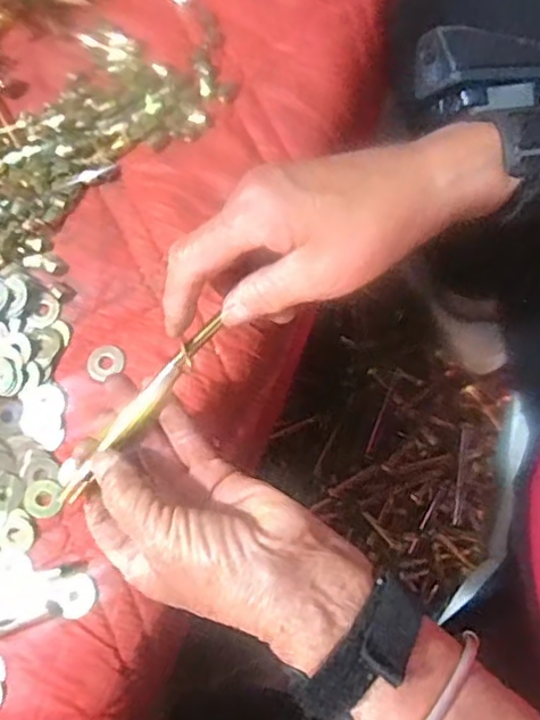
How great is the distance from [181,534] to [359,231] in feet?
0.504

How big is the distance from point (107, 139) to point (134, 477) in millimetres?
229

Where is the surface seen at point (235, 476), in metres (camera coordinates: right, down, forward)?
(-0.017, 0.058, 0.341)

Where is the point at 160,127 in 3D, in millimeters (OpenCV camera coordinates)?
(-70, -149, 435)

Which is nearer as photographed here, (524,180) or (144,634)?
(524,180)

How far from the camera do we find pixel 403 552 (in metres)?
0.708

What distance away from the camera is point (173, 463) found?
35.2 cm

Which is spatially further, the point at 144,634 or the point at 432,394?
the point at 432,394

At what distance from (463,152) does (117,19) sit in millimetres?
295

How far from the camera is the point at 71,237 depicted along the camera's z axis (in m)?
0.429

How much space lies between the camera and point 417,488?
0.721 metres

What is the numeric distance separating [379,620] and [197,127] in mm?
312

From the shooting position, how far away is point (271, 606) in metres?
0.290

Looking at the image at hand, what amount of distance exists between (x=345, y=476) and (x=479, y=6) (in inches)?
18.41

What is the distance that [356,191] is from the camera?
0.286 meters

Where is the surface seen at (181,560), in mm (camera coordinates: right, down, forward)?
(-38, 87, 300)

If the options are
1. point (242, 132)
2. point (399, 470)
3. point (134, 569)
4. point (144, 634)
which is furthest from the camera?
point (399, 470)

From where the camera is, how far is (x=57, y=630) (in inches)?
14.97

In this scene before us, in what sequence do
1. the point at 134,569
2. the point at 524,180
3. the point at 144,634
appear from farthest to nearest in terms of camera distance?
the point at 144,634 > the point at 134,569 > the point at 524,180

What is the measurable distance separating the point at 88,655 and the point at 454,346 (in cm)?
52.5

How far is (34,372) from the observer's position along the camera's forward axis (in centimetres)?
41.5

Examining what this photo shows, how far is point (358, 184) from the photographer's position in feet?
0.940

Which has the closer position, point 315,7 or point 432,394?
point 315,7
